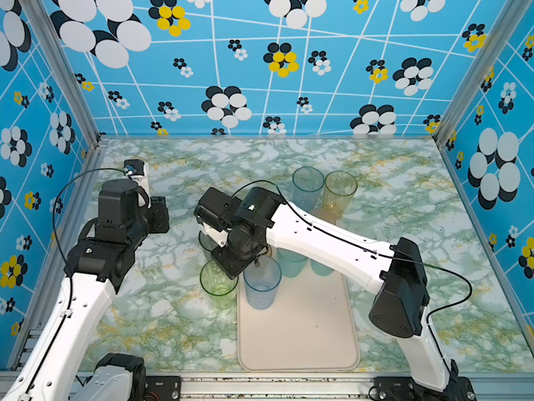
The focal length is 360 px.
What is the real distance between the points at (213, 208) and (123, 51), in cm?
63.8
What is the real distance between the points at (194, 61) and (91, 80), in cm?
32.1
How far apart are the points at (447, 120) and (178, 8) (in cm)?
90.5
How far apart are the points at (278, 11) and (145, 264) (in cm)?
74.5
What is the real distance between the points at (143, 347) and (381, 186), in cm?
78.3
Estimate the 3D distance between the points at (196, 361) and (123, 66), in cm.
81.3
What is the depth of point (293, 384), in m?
0.778
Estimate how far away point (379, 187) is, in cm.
110.1
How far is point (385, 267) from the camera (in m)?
0.492
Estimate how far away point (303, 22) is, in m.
0.963
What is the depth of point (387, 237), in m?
0.993
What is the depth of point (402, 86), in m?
1.117
